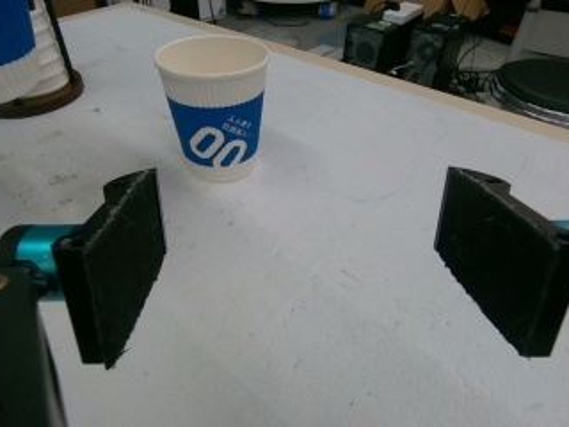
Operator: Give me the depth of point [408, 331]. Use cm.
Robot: Depth: 21.4 centimetres.
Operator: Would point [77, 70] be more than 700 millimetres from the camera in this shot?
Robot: No.
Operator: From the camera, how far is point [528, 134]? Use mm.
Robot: Depth: 376 millimetres.
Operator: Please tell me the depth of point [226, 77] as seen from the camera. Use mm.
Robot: Estimated at 240 millimetres.
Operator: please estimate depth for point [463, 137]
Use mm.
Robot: Roughly 367 millimetres.
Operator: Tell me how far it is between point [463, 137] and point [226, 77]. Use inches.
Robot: Around 9.4 inches, point to point.
